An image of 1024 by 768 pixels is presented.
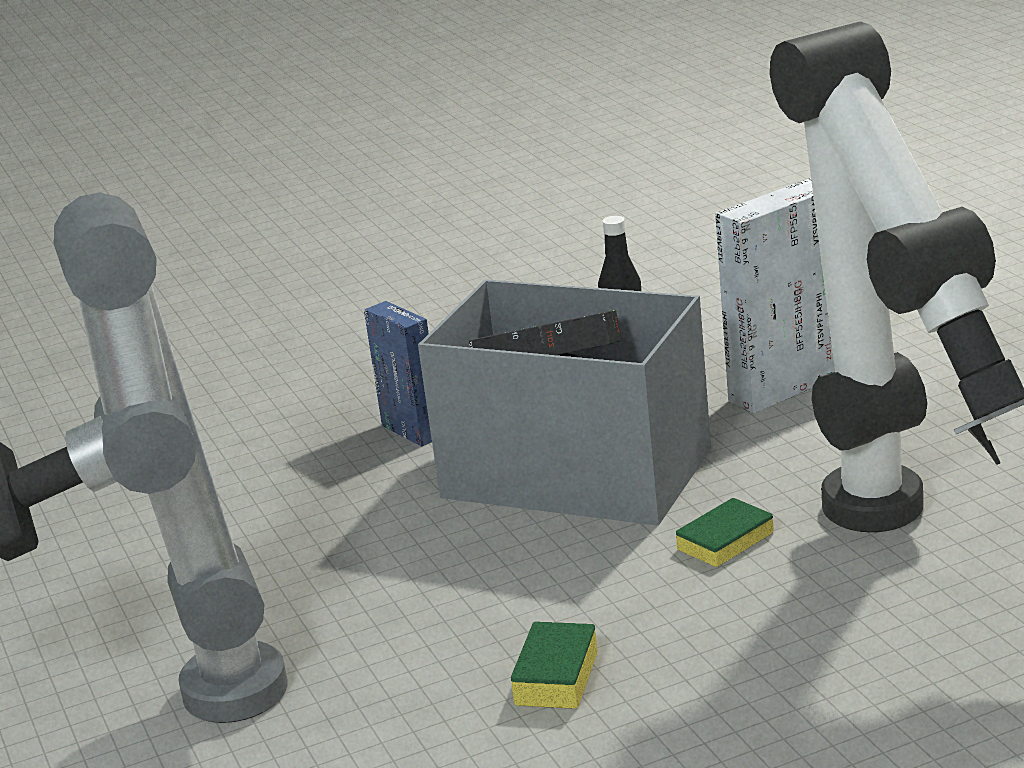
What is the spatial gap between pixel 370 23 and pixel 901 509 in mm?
2564

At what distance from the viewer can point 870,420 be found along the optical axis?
2.322 meters

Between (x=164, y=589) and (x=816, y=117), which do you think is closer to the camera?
(x=816, y=117)

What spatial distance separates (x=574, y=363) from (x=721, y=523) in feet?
0.852

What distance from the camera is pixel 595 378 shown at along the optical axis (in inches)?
94.29

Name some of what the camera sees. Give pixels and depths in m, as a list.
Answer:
- sponge [724,532]: 2.372 m

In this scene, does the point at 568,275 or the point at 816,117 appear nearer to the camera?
the point at 816,117

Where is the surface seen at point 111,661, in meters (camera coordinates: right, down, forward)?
(-0.464, 0.322, 2.317)

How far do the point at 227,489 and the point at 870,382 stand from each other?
87.5 cm

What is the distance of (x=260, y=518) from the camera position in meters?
2.581

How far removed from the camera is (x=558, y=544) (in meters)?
2.442

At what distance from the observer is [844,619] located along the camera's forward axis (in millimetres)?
2229

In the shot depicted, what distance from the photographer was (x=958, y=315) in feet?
6.901

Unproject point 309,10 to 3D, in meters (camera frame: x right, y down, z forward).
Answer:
(-0.483, -0.890, 4.768)

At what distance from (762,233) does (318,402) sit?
69.7cm

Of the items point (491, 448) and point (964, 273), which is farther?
point (491, 448)

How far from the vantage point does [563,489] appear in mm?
2490

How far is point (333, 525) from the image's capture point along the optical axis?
2544 mm
